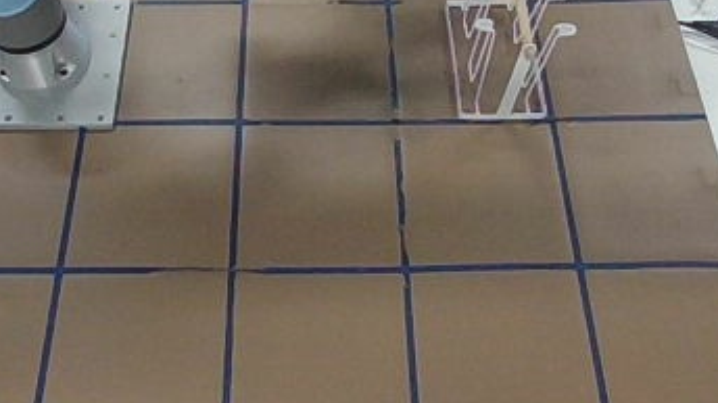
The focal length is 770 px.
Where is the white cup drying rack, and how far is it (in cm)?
(518, 49), 102.5 cm
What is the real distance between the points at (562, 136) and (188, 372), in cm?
64.0
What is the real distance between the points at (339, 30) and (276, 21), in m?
0.105
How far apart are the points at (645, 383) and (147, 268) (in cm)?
67.1
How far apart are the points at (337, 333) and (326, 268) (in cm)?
9.1
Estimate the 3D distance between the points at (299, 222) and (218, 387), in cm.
25.3
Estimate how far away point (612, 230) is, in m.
1.085
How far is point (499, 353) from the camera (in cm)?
100.2
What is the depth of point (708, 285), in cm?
104.1
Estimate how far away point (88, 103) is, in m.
1.183
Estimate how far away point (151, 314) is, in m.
1.033
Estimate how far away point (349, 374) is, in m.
0.994
